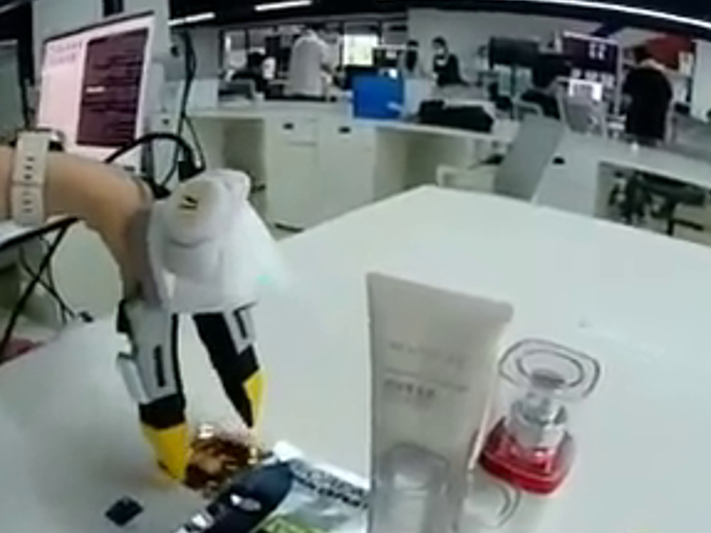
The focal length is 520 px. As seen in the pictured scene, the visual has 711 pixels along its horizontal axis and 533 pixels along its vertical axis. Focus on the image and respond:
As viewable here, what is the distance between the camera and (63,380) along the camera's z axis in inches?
17.58

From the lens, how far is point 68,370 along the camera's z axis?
18.26 inches

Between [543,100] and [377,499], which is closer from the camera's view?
[377,499]

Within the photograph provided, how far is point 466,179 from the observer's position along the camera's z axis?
2660mm

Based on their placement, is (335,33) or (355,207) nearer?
(355,207)

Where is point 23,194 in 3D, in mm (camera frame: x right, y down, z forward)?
(-189, -46, 257)

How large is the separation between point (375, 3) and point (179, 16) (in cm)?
210.2

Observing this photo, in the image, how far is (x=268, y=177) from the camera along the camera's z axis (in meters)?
3.162

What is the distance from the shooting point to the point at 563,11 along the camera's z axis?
464.1 centimetres

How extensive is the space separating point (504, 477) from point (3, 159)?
311mm

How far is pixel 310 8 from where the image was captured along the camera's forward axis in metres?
5.096

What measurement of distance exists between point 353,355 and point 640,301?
0.442 metres

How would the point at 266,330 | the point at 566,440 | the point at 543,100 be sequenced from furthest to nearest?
the point at 543,100, the point at 266,330, the point at 566,440

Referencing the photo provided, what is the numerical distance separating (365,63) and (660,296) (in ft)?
16.538

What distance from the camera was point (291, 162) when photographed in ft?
9.990

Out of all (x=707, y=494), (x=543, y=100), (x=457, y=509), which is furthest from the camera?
(x=543, y=100)

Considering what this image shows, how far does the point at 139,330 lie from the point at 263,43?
215.65 inches

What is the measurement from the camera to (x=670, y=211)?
295.2 centimetres

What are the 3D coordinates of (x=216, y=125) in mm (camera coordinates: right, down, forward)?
(-946, -1001, 3479)

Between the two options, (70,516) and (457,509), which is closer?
(457,509)

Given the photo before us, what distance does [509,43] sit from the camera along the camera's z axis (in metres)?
4.735

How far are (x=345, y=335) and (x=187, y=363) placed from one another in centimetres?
16.8

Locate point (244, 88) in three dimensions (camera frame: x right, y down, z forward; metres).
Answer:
(-0.842, -1.411, 3.873)
